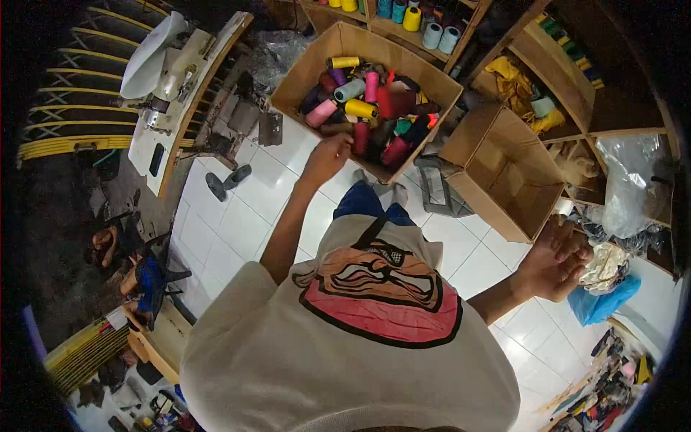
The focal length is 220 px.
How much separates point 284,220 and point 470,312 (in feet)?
1.145

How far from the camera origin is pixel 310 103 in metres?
0.655

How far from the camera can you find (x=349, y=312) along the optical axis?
0.207 meters

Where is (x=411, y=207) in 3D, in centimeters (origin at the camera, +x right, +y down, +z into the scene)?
(36.6, -8.5, 128.7)

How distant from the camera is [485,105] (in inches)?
24.14

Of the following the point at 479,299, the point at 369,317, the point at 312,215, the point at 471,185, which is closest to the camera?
the point at 369,317

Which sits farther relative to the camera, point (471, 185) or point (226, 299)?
point (471, 185)

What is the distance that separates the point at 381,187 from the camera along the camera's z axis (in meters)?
1.215

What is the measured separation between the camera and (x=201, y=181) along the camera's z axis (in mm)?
1513

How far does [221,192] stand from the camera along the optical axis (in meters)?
1.521

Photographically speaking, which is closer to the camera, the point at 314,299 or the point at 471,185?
the point at 314,299

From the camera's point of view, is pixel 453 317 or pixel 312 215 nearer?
pixel 453 317

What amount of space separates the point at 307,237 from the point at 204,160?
1084 millimetres

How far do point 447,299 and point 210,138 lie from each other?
184.6cm

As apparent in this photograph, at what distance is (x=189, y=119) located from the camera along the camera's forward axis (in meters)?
0.708

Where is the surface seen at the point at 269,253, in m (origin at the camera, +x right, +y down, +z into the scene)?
(-0.152, 0.060, 0.393)

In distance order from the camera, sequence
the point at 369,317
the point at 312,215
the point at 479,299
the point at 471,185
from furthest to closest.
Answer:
the point at 312,215 > the point at 471,185 > the point at 479,299 > the point at 369,317

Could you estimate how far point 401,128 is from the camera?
0.686 m

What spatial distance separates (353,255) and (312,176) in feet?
0.614

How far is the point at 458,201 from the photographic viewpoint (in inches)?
32.25

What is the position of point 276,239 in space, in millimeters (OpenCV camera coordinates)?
(-138, 33, 397)

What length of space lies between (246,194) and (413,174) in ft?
3.845

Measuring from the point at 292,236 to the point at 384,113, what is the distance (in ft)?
1.651
